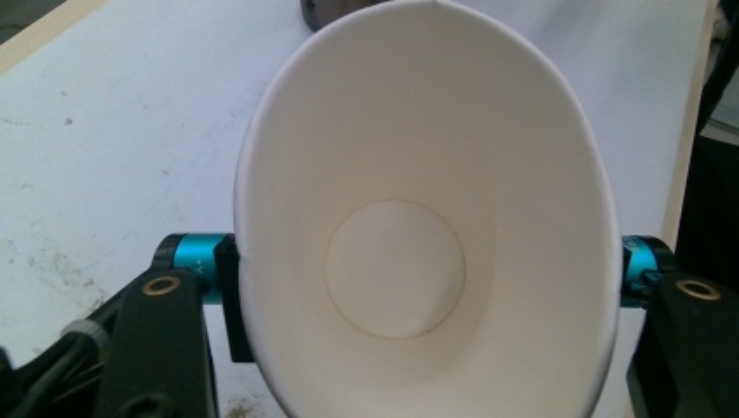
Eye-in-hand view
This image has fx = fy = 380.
I wonder if the surface at <74, 185> is further away from the camera than the surface at <218, 53>.
no
What is the depth value of the surface at <194, 53>? Write numbers in words.
thirty-two centimetres
Now find how far the surface at <218, 53> is from the surface at <650, 25>. Write numbers in words.
thirty-eight centimetres
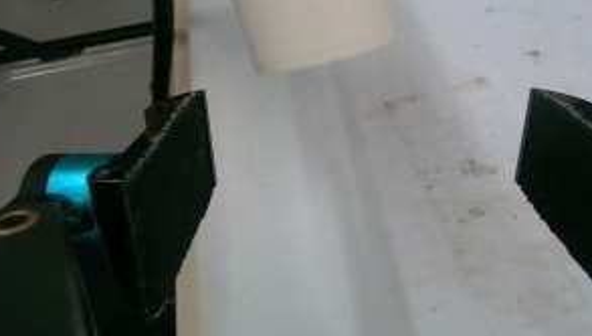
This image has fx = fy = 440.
I wonder if the surface at <100, 118> is further away from the camera than the surface at <453, 112>.
yes
What is the depth value of the surface at <102, 11>? Write numbers in words.
one hundred sixty-seven centimetres
Now find how far the surface at <100, 118> is from the surface at <556, 59>. Write numbers in words.
one hundred twenty-nine centimetres
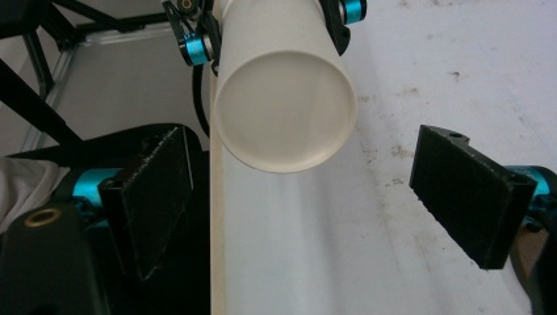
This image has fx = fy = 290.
I wonder if the surface at <380, 208> is further away from the camera than the surface at <461, 166>.
yes
What is the depth value of the surface at <329, 226>? Write numbers in words.
twenty-five centimetres
Now find how far the surface at <510, 208> is from the surface at <405, 205>. Write numbers in words.
nineteen centimetres
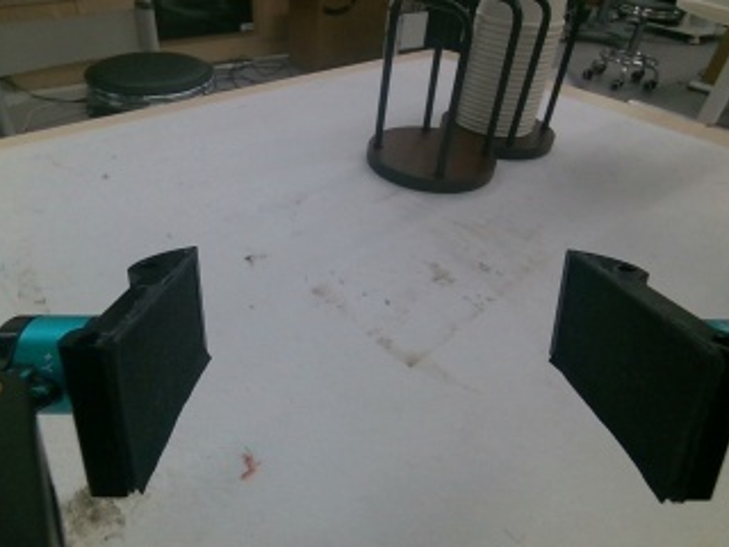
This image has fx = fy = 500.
I wonder if the surface at <238, 124> is further away from the camera than the surface at <181, 427>.
yes
What is the depth value of the surface at <260, 74>? Write numbers in words.
two hundred forty-eight centimetres
Now find how far the surface at <206, 58> is from the surface at <37, 112>. Write numbers in words.
ninety-eight centimetres
